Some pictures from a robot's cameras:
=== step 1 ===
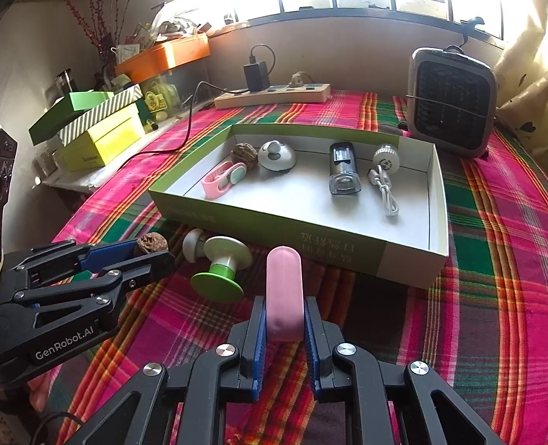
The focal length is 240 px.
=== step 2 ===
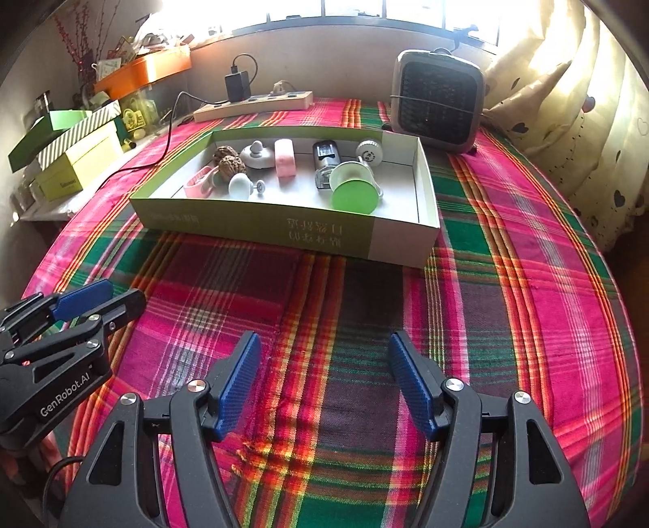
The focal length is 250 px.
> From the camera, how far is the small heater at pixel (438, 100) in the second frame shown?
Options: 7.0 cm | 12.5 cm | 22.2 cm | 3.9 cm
22.2 cm
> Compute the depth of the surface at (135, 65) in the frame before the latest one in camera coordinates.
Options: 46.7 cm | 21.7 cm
46.7 cm
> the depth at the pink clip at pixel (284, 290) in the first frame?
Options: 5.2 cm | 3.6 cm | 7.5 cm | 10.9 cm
10.9 cm
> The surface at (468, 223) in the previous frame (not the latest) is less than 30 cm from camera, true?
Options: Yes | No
Yes
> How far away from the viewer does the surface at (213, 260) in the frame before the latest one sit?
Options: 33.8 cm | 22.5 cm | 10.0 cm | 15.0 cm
15.0 cm
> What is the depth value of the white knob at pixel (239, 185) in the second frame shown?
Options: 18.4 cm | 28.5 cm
18.4 cm
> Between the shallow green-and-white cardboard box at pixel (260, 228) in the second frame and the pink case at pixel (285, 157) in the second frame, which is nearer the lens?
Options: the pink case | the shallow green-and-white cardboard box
the shallow green-and-white cardboard box
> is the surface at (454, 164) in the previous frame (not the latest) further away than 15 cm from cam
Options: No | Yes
Yes
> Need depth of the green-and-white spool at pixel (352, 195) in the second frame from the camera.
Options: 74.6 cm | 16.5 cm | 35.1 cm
16.5 cm
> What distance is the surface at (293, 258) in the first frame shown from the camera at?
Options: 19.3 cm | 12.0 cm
12.0 cm
